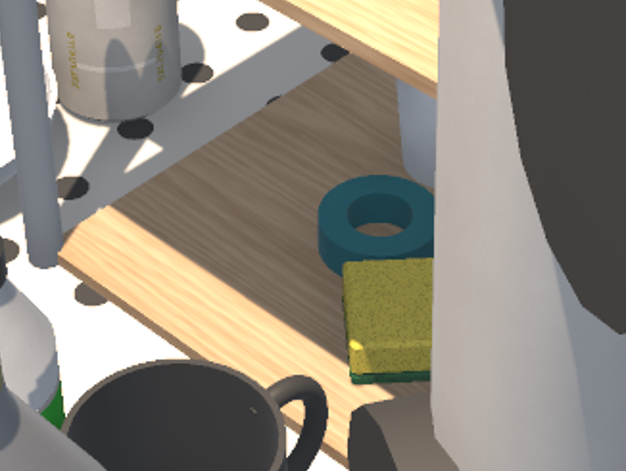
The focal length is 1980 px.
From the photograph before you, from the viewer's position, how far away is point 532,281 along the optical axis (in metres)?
0.511

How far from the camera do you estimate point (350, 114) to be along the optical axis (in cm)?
104.1

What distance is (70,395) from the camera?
2.952ft

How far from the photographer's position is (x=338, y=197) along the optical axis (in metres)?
0.961

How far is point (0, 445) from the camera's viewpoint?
0.495 metres

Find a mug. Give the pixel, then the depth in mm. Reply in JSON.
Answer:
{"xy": [192, 470], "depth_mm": 831}
